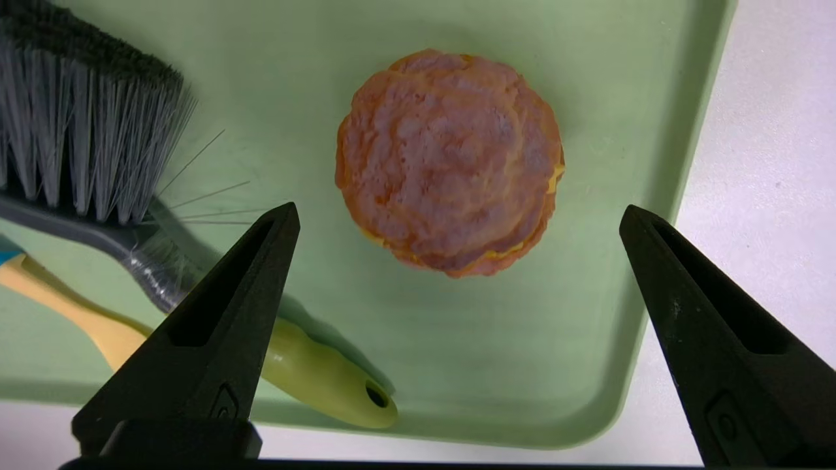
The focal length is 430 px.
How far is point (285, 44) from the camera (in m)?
0.155
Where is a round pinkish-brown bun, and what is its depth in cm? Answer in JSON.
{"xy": [451, 167], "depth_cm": 10.8}
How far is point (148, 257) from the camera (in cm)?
16.7
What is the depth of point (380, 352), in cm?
21.2
